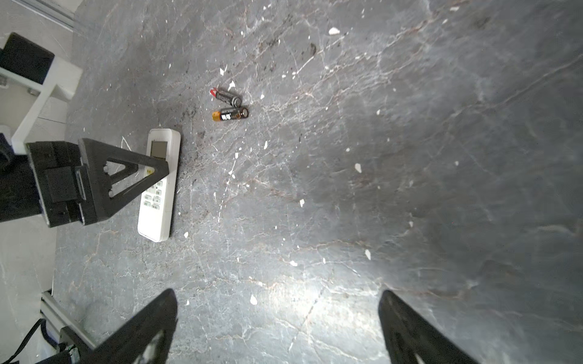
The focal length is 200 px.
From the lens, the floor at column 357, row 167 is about 14.7 cm away.
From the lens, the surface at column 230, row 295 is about 20.3 cm away.
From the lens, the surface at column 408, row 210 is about 13.0 cm away.
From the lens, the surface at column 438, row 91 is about 12.6 cm away.
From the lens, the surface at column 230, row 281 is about 20.4 cm away.
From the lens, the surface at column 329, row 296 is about 15.2 cm away.
